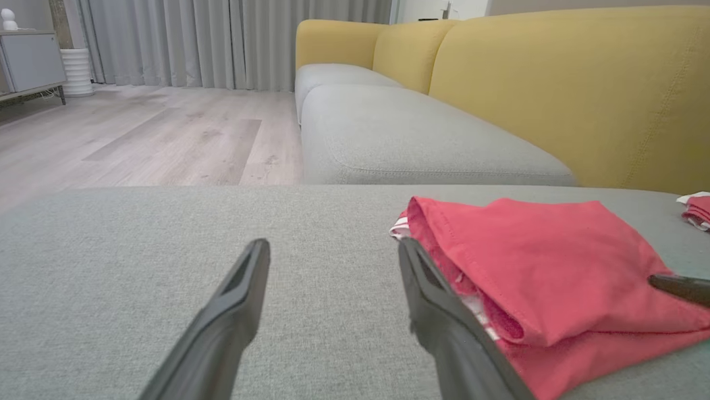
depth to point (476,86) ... 48.6 in
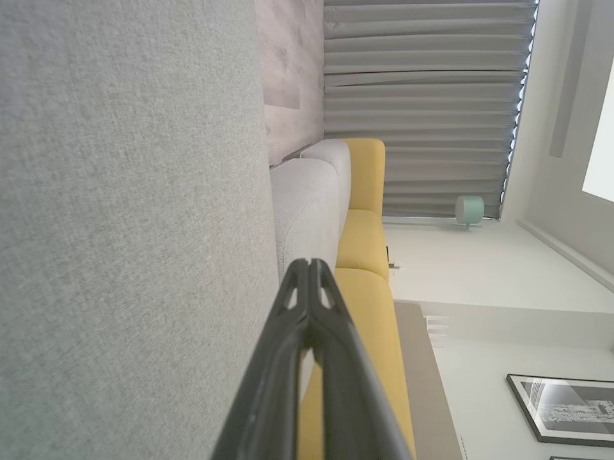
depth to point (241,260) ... 10.6 in
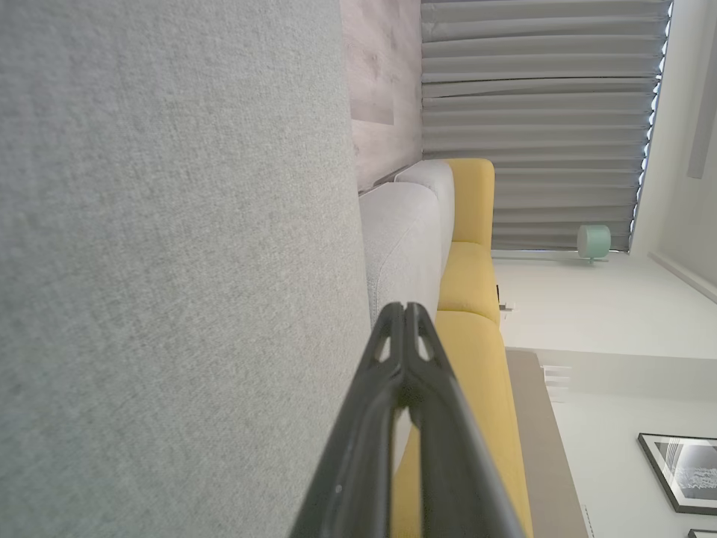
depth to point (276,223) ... 8.2 in
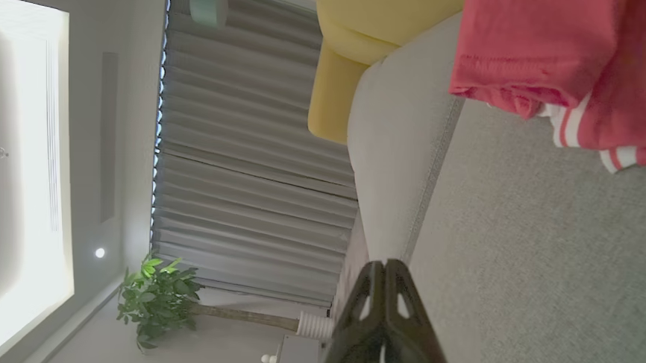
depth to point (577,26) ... 5.6 in
